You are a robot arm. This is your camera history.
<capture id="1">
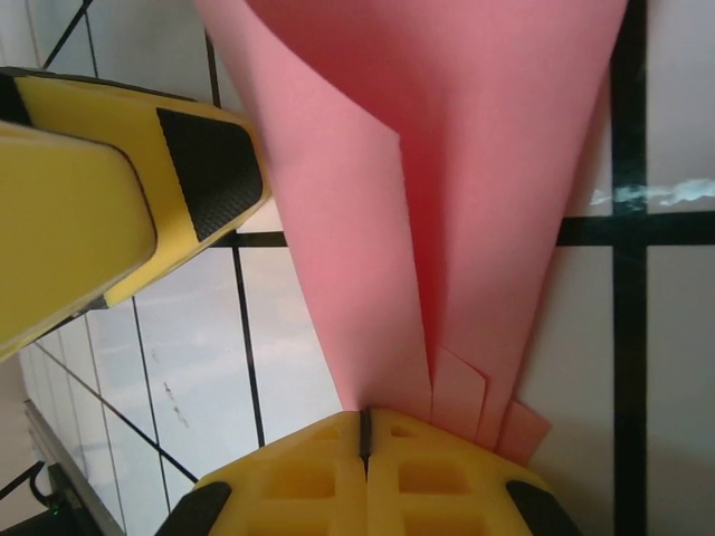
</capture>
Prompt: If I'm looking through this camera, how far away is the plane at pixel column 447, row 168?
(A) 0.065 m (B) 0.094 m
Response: A

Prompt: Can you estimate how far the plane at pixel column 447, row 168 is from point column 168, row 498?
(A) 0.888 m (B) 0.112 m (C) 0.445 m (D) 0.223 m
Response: D

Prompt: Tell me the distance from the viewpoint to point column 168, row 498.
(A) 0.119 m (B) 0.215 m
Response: B

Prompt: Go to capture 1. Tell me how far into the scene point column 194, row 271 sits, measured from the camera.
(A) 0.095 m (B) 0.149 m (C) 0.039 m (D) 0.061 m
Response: B

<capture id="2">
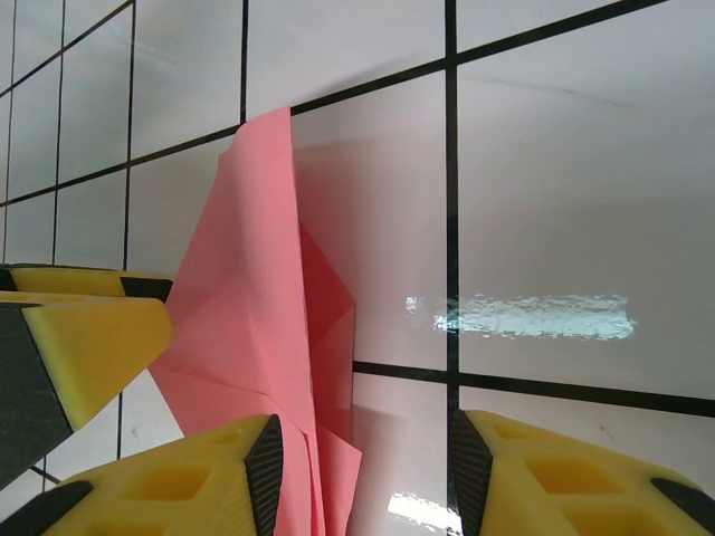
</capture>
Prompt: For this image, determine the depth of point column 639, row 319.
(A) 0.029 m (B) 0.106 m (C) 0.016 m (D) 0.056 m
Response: B

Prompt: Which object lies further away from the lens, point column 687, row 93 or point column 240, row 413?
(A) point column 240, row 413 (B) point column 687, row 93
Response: A

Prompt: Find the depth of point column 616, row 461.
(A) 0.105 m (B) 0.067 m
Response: B

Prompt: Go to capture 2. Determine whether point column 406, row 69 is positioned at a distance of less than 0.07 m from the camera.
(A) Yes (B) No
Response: B

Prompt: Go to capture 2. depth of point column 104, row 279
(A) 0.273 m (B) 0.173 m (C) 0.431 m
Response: B

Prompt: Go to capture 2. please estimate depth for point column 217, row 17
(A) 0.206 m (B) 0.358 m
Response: A

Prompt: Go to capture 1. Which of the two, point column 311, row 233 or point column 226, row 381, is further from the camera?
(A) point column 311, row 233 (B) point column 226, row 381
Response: B

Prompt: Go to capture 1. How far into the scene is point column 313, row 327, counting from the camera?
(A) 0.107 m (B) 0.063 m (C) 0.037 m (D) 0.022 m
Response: A

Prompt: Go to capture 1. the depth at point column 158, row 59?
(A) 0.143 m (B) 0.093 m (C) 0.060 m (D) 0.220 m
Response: A

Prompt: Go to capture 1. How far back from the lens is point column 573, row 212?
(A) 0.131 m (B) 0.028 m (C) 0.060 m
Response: C

